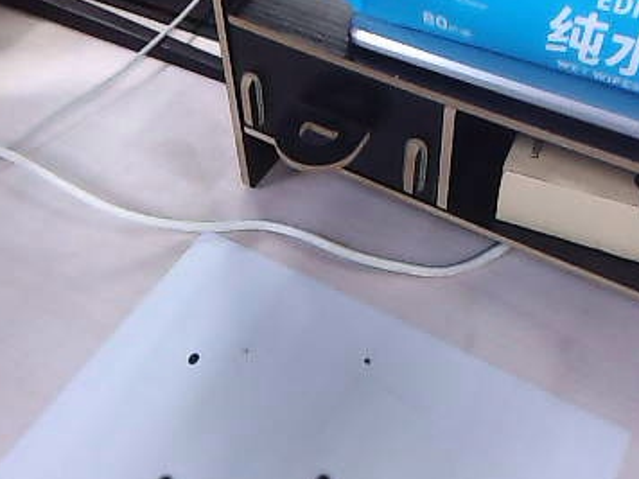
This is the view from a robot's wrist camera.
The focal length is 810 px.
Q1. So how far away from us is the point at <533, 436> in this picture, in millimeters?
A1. 333

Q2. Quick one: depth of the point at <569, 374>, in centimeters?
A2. 34.9

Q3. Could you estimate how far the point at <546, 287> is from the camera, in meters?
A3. 0.375

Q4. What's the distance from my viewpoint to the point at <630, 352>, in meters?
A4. 0.353

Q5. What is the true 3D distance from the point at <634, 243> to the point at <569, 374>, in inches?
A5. 2.5

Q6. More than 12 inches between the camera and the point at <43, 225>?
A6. Yes

